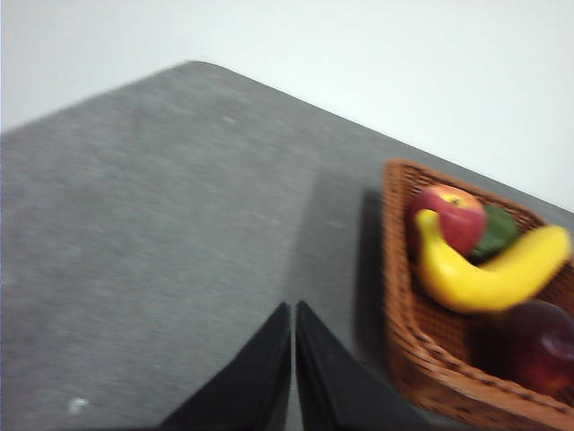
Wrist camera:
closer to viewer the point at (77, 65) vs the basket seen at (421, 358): basket seen at (421, 358)
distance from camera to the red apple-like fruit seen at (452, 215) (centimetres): 34.3
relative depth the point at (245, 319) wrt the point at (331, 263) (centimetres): -8.3
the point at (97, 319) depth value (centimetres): 23.4
